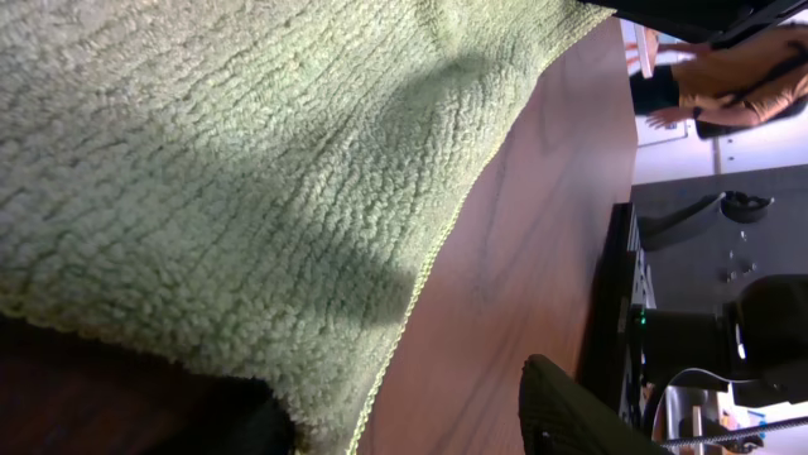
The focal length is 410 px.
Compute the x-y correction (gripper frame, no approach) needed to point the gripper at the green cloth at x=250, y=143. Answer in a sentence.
You'd move 31 millimetres left and 51 millimetres up.
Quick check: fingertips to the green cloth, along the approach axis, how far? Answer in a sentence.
That'd be 13 millimetres.
